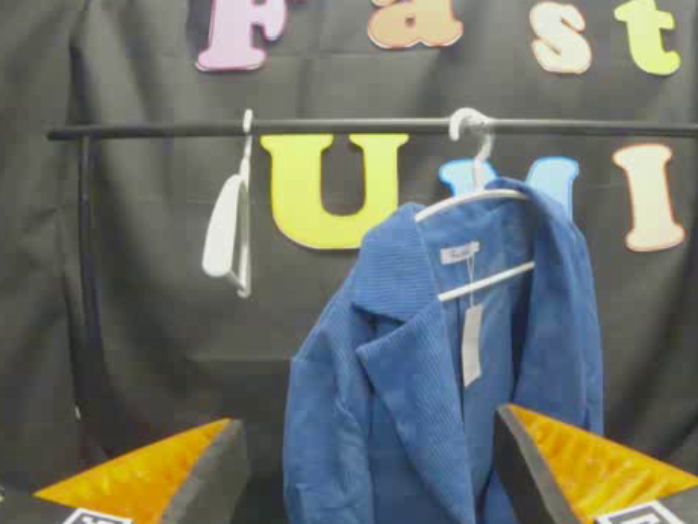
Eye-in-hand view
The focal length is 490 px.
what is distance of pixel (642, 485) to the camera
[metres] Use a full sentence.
The camera is separated from pixel (642, 485) by 0.094 m.
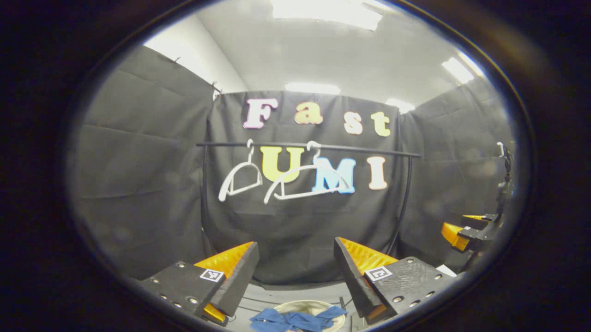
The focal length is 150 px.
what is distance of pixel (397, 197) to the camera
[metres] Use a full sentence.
The camera is separated from pixel (397, 197) by 1.069 m.
